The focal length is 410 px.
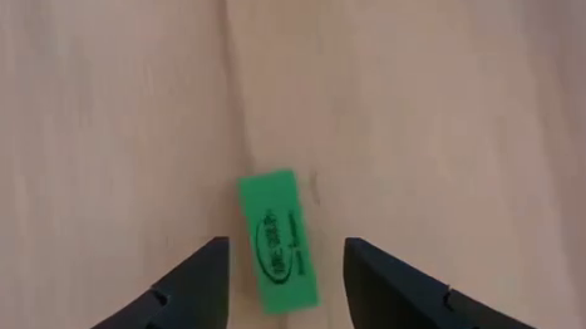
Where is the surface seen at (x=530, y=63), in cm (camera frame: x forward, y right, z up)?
(17.0, 9.2, 3.9)

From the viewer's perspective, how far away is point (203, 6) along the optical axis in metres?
0.155

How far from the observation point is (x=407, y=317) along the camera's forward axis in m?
0.074

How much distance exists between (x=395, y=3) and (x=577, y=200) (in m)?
0.103

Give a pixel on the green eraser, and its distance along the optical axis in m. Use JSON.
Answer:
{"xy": [276, 240], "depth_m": 0.139}

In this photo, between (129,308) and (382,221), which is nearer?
(129,308)

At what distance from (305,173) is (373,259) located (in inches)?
2.49

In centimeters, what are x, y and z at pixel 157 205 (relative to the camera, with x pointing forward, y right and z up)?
(14.3, -4.9, -1.5)

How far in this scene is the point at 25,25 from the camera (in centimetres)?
14.5

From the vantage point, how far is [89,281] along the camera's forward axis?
0.136 meters

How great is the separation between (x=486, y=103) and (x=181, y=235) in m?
0.126

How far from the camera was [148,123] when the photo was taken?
14.6cm

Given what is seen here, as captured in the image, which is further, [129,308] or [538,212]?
[538,212]

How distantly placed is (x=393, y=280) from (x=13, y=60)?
150 mm

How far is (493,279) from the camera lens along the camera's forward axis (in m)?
0.157

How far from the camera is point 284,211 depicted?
0.141 m

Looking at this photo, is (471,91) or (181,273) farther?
(471,91)

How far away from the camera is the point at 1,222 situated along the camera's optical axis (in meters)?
0.135
